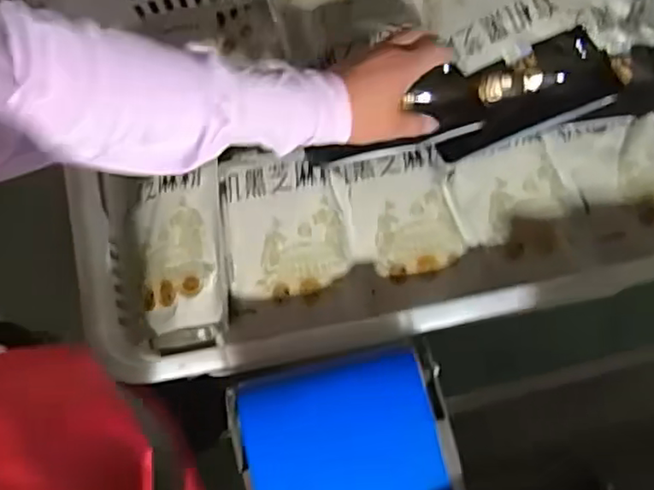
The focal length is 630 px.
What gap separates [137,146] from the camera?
0.433m

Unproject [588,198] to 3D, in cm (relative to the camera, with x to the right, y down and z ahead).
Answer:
(24.8, -4.4, 60.3)

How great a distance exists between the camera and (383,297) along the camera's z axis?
0.574m

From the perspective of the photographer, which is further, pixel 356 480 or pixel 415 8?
pixel 415 8

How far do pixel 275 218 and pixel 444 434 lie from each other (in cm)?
25.4

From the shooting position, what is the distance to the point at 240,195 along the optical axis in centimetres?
60.1

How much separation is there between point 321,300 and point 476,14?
1.029ft

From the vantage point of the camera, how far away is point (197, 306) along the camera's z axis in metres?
0.548

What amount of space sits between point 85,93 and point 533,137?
40.1 cm

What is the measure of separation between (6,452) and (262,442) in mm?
261

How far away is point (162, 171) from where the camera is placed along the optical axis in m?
0.453

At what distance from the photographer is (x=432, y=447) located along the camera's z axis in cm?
45.1

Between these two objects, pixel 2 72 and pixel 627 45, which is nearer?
pixel 2 72

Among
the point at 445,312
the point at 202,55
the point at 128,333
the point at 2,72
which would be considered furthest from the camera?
the point at 128,333

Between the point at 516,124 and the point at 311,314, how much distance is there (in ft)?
0.844

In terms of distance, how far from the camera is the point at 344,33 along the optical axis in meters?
0.633

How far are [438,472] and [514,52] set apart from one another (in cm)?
38.8

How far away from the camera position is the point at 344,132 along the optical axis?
476 millimetres

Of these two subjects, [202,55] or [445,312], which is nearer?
[202,55]

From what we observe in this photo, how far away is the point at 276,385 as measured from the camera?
46.9cm

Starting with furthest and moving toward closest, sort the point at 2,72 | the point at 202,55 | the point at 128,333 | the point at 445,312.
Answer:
1. the point at 128,333
2. the point at 445,312
3. the point at 202,55
4. the point at 2,72

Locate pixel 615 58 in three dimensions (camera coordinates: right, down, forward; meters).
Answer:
(0.282, -0.183, 0.622)

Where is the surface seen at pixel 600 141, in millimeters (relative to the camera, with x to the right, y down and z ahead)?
(262, -99, 607)
